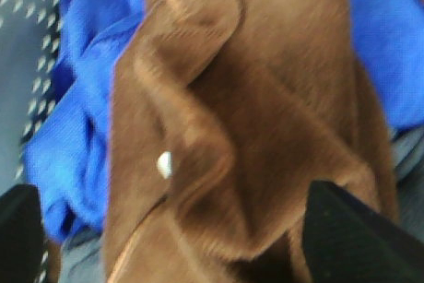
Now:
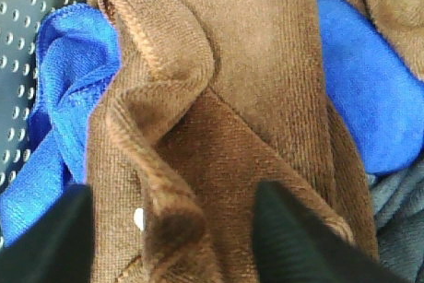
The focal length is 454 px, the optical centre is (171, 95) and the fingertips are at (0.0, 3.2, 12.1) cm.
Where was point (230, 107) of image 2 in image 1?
[256, 56]
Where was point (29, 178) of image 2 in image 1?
[55, 127]
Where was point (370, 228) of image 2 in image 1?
[389, 179]
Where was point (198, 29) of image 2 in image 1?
out of view
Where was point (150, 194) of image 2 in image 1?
[180, 130]
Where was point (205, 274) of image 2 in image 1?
[228, 214]
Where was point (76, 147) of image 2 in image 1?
[100, 98]
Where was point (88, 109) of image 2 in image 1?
[111, 59]
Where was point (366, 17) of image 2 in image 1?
out of view
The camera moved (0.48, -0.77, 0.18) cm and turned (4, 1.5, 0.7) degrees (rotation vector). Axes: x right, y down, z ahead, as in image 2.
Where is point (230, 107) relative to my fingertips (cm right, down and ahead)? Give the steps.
In image 1: (256, 56)
Lens distortion: small
Corrected for the turn = (256, 56) rotated by (-4, -1.5, -0.7) degrees = (243, 87)
Parallax in y = 87 - 107 = -20 px
Pixels from centre = 87 - 95 = -8 px
Depth = (focal length × move down - pixels from centre × move ahead) / parallax = (454 × (-0.77) - (-8) × 0.18) / (-20) = (-349.58 - (-1.44)) / (-20) = -348.14 / (-20) = 17.4 cm
Right of the camera = (x - centre x) × depth / focal length = (230 - 171) × 17.4 / 454 = 2.3 cm
Down from the camera = (y - centre y) × depth / focal length = (107 - 95) × 17.4 / 454 = 0.5 cm
From the fingertips = (right, down, depth) - fingertips = (2.3, 0.5, 17.4) - (0.0, 3.2, 12.1) = (2.3, -2.7, 5.3) cm
Between the fingers? no
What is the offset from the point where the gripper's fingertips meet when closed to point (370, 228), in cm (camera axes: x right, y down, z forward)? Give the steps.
In image 1: (389, 179)
Lens distortion: small
Corrected for the turn = (389, 179) rotated by (-4, -1.5, -0.7) degrees = (379, 208)
Parallax in y = 208 - 228 = -20 px
Pixels from centre = 208 - 95 = 113 px
Depth = (focal length × move down - pixels from centre × move ahead) / parallax = (454 × (-0.77) - 113 × 0.18) / (-20) = (-349.58 - 20.34) / (-20) = -369.92 / (-20) = 18.5 cm
Right of the camera ≈ 8.0 cm
Down from the camera ≈ 5.3 cm
From the fingertips = (right, down, depth) - fingertips = (8.0, 5.3, 18.5) - (0.0, 3.2, 12.1) = (8.0, 2.1, 6.4) cm
Between the fingers? no
